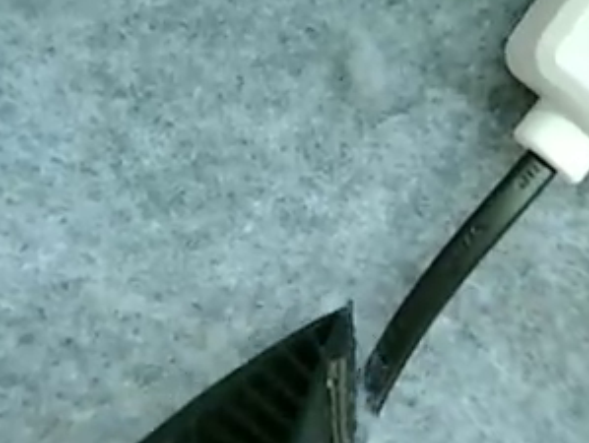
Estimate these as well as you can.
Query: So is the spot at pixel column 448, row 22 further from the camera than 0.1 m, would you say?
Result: yes
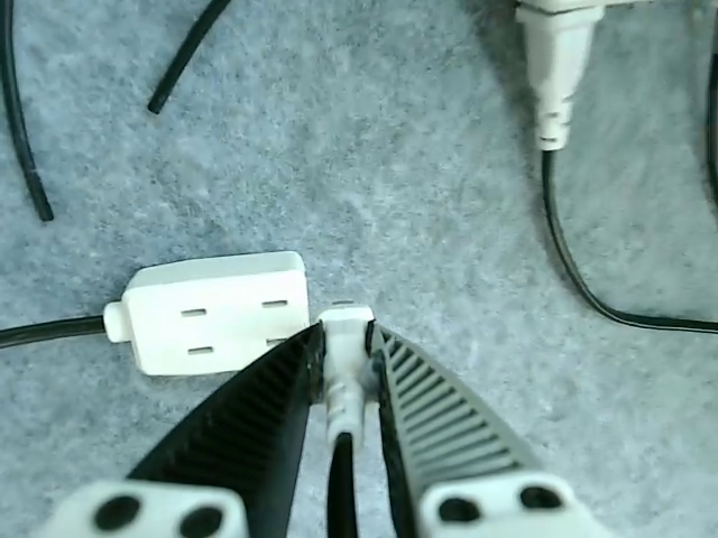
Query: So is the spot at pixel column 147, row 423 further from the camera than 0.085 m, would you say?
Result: yes
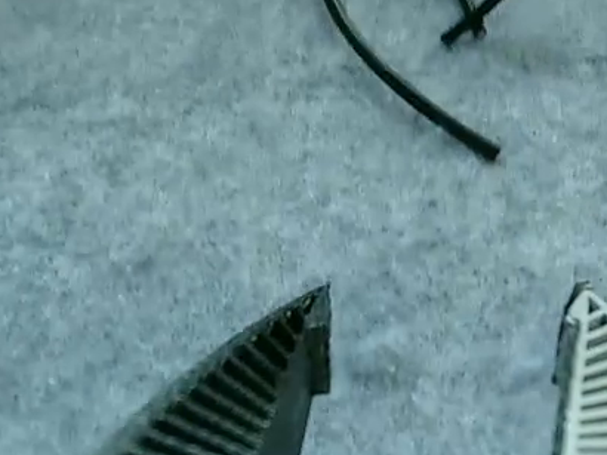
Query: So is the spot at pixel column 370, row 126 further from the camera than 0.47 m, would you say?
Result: no
